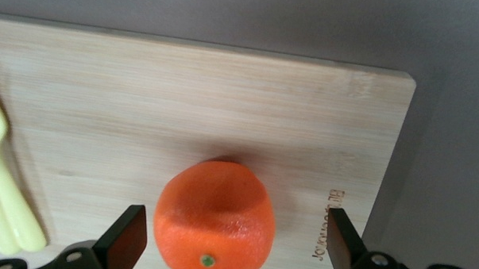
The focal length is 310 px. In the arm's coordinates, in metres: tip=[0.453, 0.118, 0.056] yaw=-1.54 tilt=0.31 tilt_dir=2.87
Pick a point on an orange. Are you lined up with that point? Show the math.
Orange: at (214, 224)
Going straight down, the gripper lands at: (237, 222)
Offset right in the picture ≈ -0.012 m
Offset up in the picture ≈ -0.001 m
Picture right, in the arm's axes = (cos(yaw), sin(yaw)) = (cos(-1.54), sin(-1.54)) = (0.031, -1.000)
Picture up, in the arm's axes = (-sin(yaw), cos(yaw)) = (1.000, 0.031)
Move = offset right · picture right + offset up · picture up = -0.012 · (0.031, -1.000) + (-0.001) · (1.000, 0.031) = (-0.001, 0.012) m
New position = tip + move = (0.453, 0.118) + (-0.001, 0.012) = (0.452, 0.130) m
Length of the move = √((-0.001)² + 0.012²) = 0.012 m
Lined up (within 0.02 m)? 0.012 < 0.02, so yes
